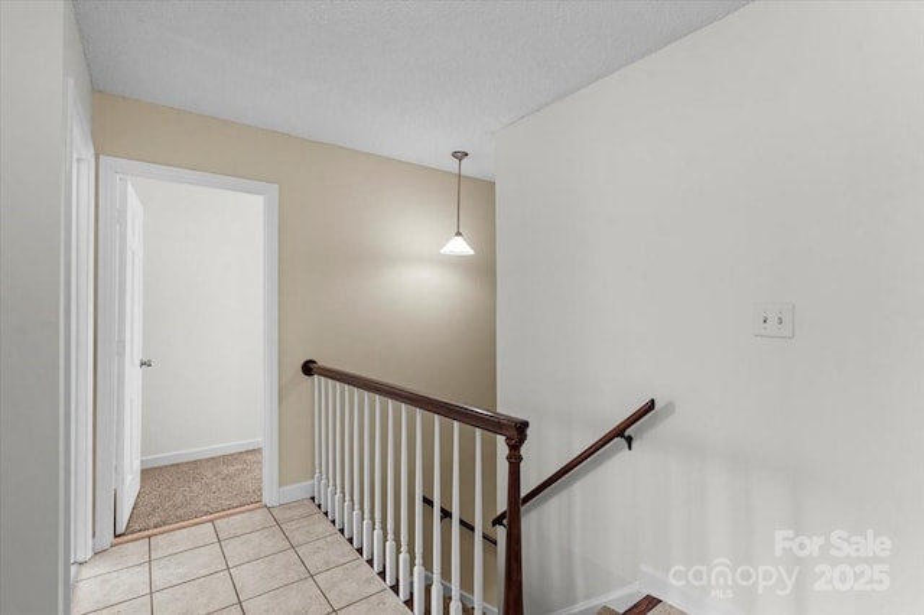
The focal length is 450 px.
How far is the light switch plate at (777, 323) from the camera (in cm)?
161.2
